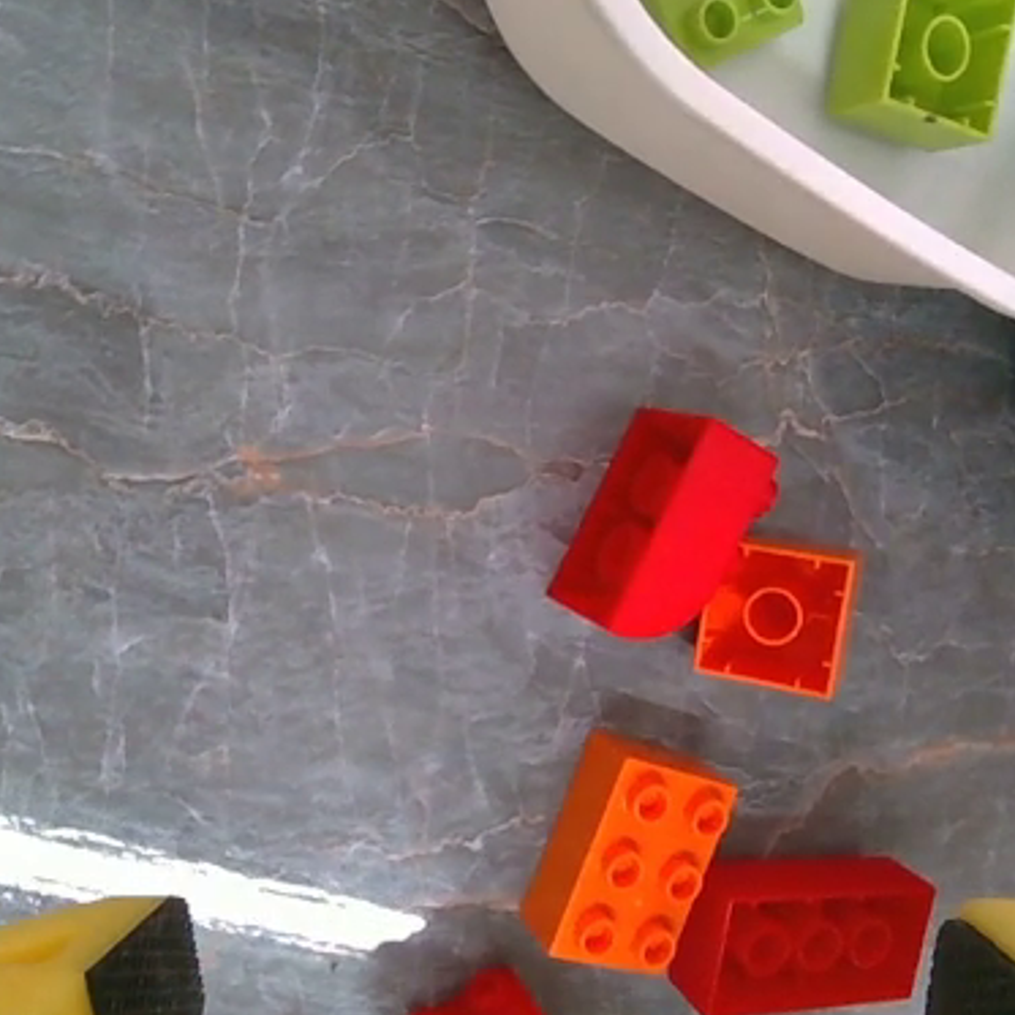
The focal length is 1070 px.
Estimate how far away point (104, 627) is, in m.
0.20
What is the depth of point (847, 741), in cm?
28.1
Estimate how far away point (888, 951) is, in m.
0.27
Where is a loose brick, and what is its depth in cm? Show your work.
Pixel: (632, 844)
Edge pixels: (587, 965), (666, 762)
Apparent span = √((666 − 587)² + (965 − 762)²) = 218 px
Actual span ≈ 4.8 cm
Depth = focal length × actual span ÷ apparent span = 1070 × 4.8 ÷ 218 = 23.6 cm
